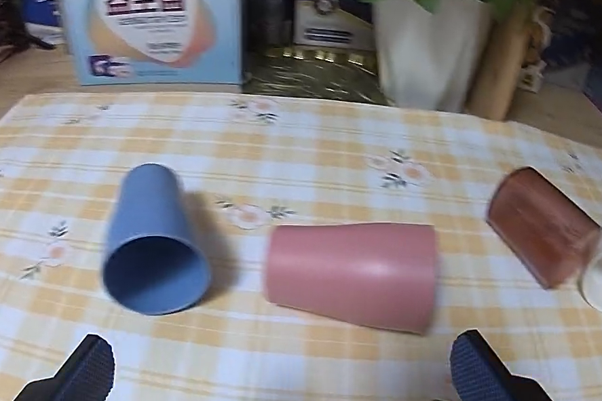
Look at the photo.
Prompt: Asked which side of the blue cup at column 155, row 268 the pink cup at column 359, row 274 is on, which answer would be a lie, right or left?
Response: left

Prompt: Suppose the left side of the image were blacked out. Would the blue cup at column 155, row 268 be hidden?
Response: yes

